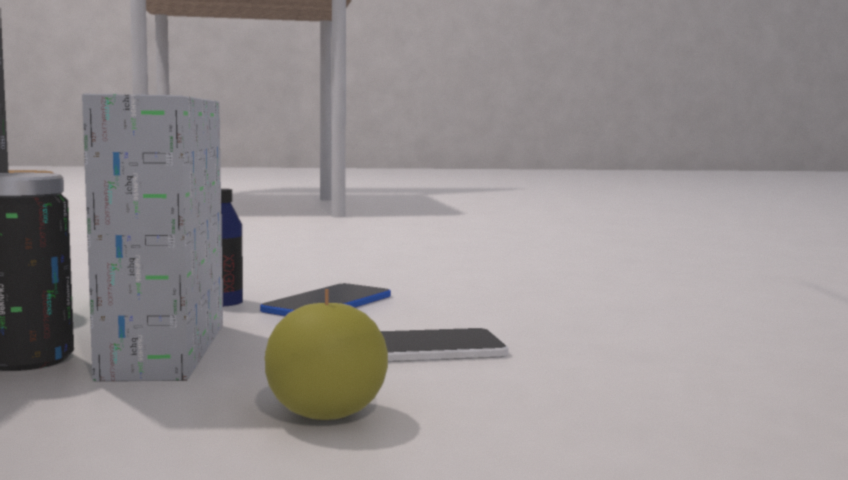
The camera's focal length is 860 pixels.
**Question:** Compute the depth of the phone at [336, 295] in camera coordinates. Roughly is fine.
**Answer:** The phone at [336, 295] appears at a camera distance of 92 cm.

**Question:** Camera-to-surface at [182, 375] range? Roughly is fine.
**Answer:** The surface at [182, 375] lies at roughly 64 cm from the camera.

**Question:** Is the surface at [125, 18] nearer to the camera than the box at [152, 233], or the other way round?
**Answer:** Between the box at [152, 233] and the surface at [125, 18], the one that comes first in depth is the box at [152, 233].

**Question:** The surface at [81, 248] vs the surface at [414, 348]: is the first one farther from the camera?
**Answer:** Yep.

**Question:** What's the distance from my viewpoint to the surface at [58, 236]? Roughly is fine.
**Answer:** The surface at [58, 236] is at a depth of 66 cm.

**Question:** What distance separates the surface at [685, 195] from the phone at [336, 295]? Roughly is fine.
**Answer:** Measured point to point, the surface at [685, 195] and the phone at [336, 295] are 175 cm apart.

